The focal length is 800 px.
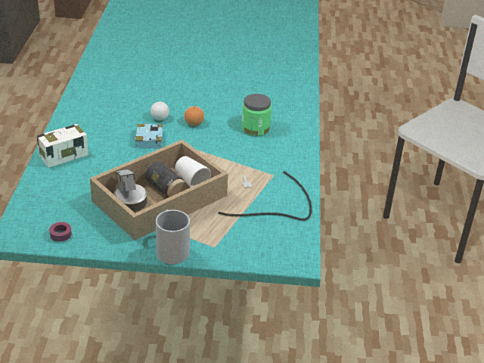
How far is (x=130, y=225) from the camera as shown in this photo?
6.522 feet

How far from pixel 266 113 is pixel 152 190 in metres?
0.44

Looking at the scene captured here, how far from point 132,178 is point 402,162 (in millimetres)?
2127

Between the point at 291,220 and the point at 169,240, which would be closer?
the point at 169,240

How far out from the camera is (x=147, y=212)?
1.98 metres

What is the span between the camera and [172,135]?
2384 mm

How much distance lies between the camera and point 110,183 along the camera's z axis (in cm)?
211.7

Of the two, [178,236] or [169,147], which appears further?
[169,147]

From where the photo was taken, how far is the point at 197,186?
6.781 ft

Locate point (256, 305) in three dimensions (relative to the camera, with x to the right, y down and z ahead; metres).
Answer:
(0.057, 0.478, 3.076)

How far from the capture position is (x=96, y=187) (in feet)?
6.77

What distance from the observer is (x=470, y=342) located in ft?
9.76

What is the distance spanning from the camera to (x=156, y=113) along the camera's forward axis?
2412 millimetres

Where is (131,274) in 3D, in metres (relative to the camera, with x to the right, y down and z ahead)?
(-0.440, 0.371, 3.181)

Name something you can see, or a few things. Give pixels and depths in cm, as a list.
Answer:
- jar (256, 114): 235.2 cm
- cup (192, 171): 209.6 cm

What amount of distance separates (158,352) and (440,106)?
1587 mm

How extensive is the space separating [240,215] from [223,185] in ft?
0.32

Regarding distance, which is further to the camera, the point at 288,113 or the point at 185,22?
the point at 185,22
